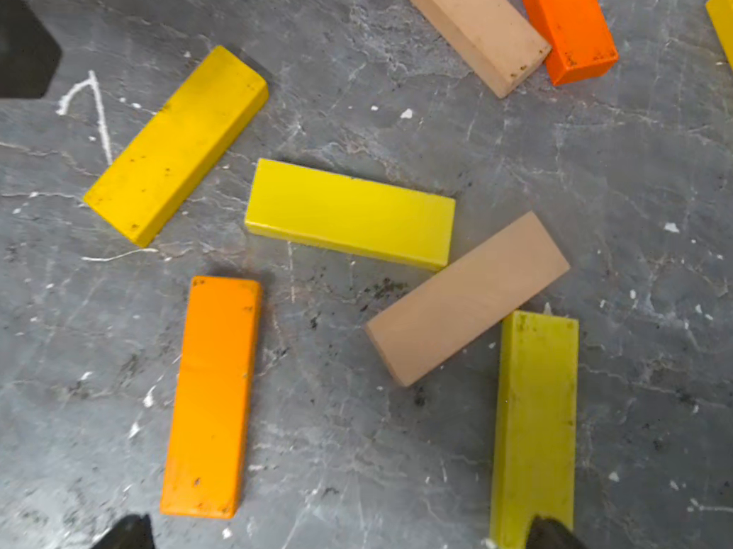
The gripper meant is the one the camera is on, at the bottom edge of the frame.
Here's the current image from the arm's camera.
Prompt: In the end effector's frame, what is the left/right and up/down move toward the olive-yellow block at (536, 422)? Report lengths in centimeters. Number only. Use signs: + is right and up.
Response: (7.6, -5.3)

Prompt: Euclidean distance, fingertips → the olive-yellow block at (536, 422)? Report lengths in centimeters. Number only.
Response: 12.7

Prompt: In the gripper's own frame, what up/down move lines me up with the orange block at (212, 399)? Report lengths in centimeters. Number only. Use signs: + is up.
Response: -4.1

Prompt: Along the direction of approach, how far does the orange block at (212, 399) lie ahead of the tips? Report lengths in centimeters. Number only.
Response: 8.6

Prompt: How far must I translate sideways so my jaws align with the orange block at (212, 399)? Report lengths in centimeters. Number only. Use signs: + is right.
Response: -5.5

